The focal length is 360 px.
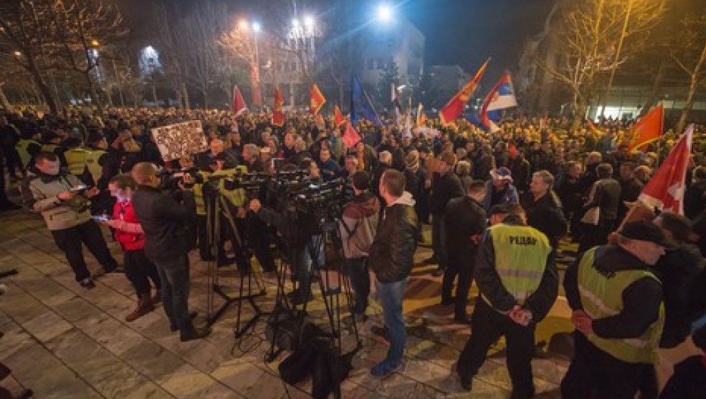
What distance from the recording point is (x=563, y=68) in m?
27.0

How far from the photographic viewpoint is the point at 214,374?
4.07 m

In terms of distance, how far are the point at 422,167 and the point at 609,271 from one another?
6582 mm

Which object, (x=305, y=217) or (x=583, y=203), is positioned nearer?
(x=305, y=217)

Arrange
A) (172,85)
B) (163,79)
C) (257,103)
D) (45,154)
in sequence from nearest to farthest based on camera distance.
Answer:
(45,154) < (257,103) < (172,85) < (163,79)

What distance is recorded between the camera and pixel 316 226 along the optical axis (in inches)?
165

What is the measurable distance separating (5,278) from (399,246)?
281 inches

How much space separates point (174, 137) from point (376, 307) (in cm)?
473

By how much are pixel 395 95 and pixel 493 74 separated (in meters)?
53.4

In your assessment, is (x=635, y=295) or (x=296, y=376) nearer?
(x=635, y=295)

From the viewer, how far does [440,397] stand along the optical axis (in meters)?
3.75

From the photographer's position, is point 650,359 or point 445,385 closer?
point 650,359

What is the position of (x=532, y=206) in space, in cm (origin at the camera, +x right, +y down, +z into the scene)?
(279, 11, 554)

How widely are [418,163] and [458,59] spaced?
67275 millimetres

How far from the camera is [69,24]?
53.3 ft

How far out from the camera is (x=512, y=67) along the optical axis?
167 feet

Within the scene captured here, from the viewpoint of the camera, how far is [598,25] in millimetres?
17438

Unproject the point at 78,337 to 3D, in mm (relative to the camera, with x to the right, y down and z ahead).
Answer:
(-3662, 1833, 4758)

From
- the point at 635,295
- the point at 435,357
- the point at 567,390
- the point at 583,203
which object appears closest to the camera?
the point at 635,295

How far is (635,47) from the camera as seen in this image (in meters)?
22.8

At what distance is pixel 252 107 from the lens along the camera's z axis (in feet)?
167

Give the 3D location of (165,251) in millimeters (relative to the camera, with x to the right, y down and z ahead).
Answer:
(-2198, 609, 4176)

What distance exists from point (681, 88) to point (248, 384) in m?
39.5
